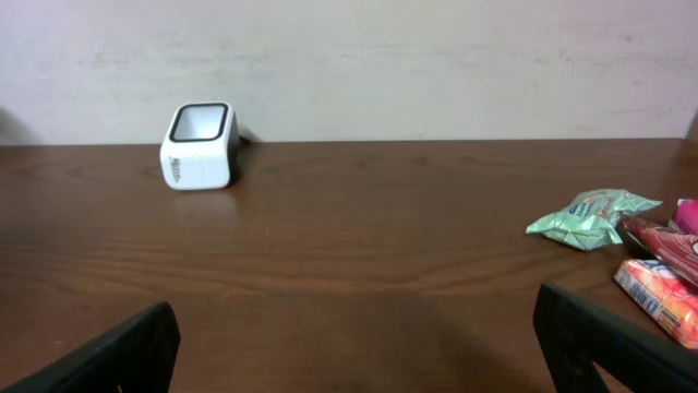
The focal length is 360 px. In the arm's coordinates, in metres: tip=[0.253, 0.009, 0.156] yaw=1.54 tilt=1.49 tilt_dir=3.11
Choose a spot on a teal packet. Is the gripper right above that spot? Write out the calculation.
Teal packet: pixel (582, 224)
Where the gripper would land: below the image
Gap right in the image: about 0.230 m
Gap up in the image: about 0.223 m
Image right, in the arm's axes = (cos(yaw), sin(yaw)) = (cos(1.54), sin(1.54)) = (0.031, 1.000)
Image up, in the arm's axes = (-sin(yaw), cos(yaw)) = (-1.000, 0.031)
Move = gap right * image right + gap up * image up = 0.230 * (0.031, 1.000) + 0.223 * (-1.000, 0.031) = (-0.216, 0.237) m
New position = tip + move = (0.253, 0.009) + (-0.216, 0.237) = (0.037, 0.246) m
Distance to move = sqrt((-0.216)^2 + 0.237^2) = 0.321 m
Lined up (within 0.02 m)? 0.321 >= 0.02, so no
